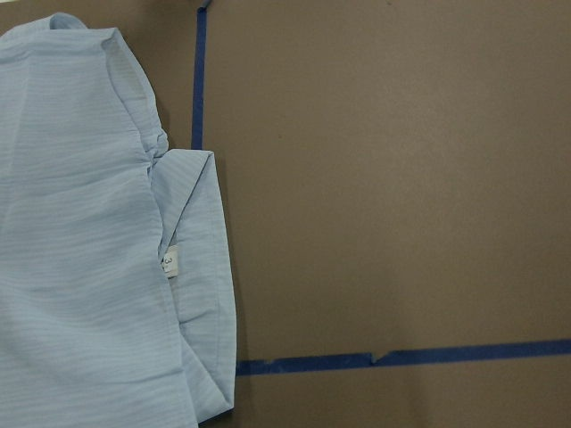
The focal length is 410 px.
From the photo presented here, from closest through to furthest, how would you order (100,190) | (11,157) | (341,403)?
(341,403) < (100,190) < (11,157)

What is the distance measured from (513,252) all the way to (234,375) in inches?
8.54

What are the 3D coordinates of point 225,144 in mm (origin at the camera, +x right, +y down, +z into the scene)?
(-54, -59, 360)

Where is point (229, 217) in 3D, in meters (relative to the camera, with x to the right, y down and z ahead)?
(-0.046, 0.004, 0.335)

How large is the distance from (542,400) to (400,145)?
0.204 metres

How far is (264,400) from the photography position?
28.2 centimetres

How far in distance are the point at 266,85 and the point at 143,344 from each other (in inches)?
9.55

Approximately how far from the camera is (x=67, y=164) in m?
0.371

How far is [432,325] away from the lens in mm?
285

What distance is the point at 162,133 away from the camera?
37.2 cm

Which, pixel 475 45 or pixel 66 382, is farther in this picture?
pixel 475 45

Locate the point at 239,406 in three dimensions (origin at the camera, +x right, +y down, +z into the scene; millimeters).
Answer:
(-32, 133, 282)

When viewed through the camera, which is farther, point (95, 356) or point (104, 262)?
point (104, 262)

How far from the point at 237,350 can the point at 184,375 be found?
4.0 cm

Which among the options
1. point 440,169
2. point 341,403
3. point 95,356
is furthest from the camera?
point 440,169

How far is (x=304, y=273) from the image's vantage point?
0.310 meters

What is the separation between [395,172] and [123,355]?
0.813ft

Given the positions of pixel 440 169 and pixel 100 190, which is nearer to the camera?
pixel 440 169

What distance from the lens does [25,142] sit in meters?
0.386

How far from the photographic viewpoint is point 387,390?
27.4cm

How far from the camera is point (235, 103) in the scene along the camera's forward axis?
37.5cm

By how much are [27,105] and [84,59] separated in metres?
0.071

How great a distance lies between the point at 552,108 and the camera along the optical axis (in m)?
0.335
